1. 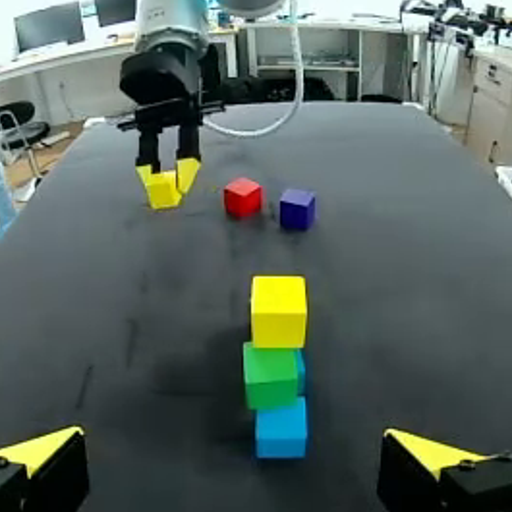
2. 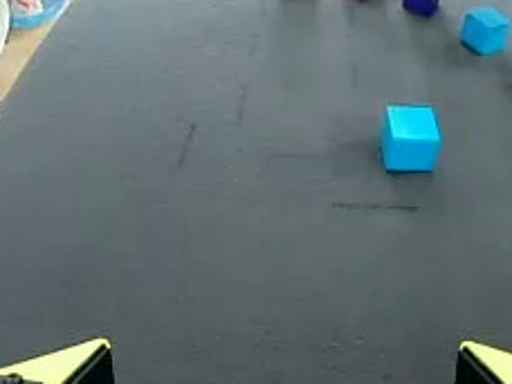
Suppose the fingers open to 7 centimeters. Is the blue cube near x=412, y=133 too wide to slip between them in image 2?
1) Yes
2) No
2
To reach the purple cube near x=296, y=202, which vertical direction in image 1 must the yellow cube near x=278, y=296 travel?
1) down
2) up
2
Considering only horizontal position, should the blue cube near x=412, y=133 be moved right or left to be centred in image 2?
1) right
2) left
2
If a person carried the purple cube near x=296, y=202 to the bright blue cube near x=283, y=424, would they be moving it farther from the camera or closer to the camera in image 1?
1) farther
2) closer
2
